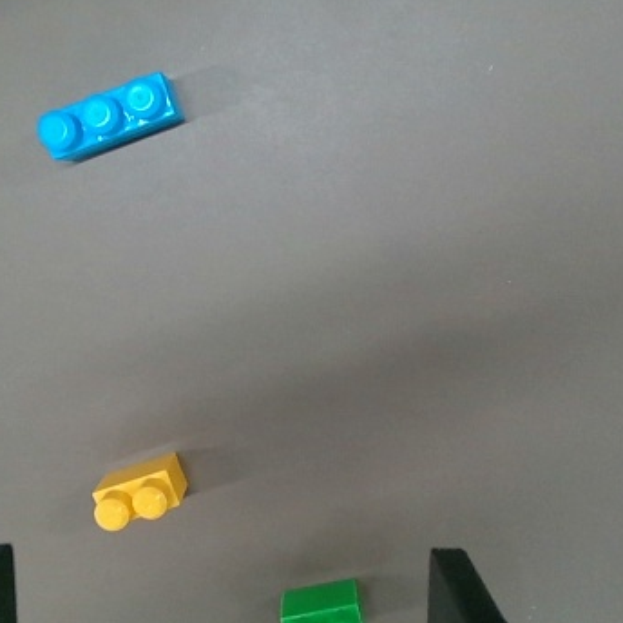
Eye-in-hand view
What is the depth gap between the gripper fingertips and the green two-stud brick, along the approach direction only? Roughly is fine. 37cm.
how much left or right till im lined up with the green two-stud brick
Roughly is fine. 5cm right.
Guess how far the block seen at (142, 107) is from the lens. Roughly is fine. 48cm.
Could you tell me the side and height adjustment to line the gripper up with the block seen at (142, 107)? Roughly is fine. 8cm left; 16cm up.
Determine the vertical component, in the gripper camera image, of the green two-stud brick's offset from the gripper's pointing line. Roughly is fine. 22cm down.
